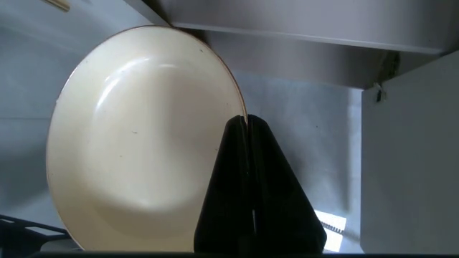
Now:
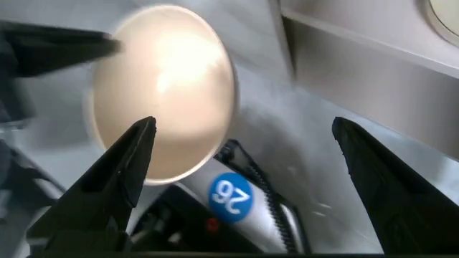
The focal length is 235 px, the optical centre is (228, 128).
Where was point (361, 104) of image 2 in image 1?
[276, 67]
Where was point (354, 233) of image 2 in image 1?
[310, 168]
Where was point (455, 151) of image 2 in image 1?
[350, 80]
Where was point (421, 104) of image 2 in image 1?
[317, 53]
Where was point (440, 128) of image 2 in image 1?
[335, 66]
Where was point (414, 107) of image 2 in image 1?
[312, 56]
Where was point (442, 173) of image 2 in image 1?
[353, 98]
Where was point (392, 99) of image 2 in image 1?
[296, 55]
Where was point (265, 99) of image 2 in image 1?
hidden
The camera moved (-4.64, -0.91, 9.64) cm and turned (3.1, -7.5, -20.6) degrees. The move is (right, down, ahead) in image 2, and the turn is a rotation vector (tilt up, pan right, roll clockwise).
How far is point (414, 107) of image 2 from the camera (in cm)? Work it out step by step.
Same point in image 1: (312, 56)
Lens distortion: small
Without the rotation = (312, 56) rotated by (-3.1, 7.5, 20.6) degrees = (366, 107)
Disparity in x = 366 - 414 = -48 px
Pixels from centre = 366 - 228 = 138 px
Depth = (focal length * move right - pixels from centre * move ahead) / disparity = (235 * (-4.64) - 138 * 9.64) / (-48) = (-1090.4 - 1330.32) / (-48) = -2420.72 / (-48) = 50.4 cm
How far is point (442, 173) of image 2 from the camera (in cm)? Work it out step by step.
Same point in image 1: (353, 98)
Lens distortion: small
Without the rotation = (353, 98) rotated by (-3.1, 7.5, 20.6) degrees = (396, 164)
Disparity in x = 396 - 442 = -46 px
Pixels from centre = 396 - 228 = 168 px
Depth = (focal length * move right - pixels from centre * move ahead) / disparity = (235 * (-4.64) - 168 * 9.64) / (-46) = (-1090.4 - 1619.52) / (-46) = -2709.92 / (-46) = 58.9 cm
